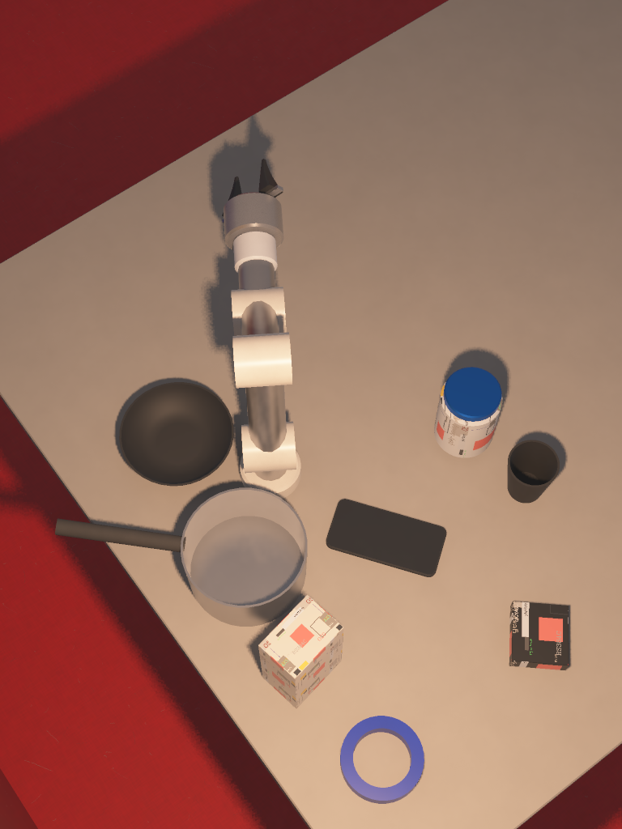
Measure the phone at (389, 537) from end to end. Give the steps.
Real size ≈ 16.0 cm
Edges: (332, 521), (441, 553)
Size in the image = √((441 - 332)² + (553 - 521)²) = 114 px
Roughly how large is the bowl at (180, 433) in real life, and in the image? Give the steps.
Real size ≈ 16.5 cm
Edges: (119, 433), (233, 433)
Size in the image = 233 - 119 = 114 px
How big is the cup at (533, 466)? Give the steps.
Real size ≈ 9.0 cm
Edges: (532, 501), (534, 440)
Size in the image = √((534 - 532)² + (501 - 440)²) = 61 px
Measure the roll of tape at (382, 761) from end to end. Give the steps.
Real size ≈ 11.1 cm
Edges: (382, 716), (382, 803)
Size in the image = 803 - 716 = 87 px
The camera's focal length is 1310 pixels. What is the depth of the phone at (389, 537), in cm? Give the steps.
Distance = focal length · real size / size in the image = 1310 · 16.0 / 114 = 183.9 cm
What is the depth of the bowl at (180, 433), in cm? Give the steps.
Distance = focal length · real size / size in the image = 1310 · 16.5 / 114 = 189.6 cm
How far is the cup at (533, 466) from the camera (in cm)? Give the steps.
Distance = focal length · real size / size in the image = 1310 · 9.0 / 61 = 193.3 cm
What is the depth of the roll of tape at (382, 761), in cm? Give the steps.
Distance = focal length · real size / size in the image = 1310 · 11.1 / 87 = 167.1 cm
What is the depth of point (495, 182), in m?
2.117
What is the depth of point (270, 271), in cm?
182.2
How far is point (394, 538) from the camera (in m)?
1.842
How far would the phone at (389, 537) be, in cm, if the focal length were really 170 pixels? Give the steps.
Distance = focal length · real size / size in the image = 170 · 16.0 / 114 = 23.9 cm
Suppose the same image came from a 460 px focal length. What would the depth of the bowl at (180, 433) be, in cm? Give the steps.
Distance = focal length · real size / size in the image = 460 · 16.5 / 114 = 66.6 cm
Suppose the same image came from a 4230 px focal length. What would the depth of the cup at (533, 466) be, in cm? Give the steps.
Distance = focal length · real size / size in the image = 4230 · 9.0 / 61 = 624.1 cm
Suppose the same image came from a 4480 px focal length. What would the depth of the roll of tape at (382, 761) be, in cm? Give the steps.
Distance = focal length · real size / size in the image = 4480 · 11.1 / 87 = 571.6 cm
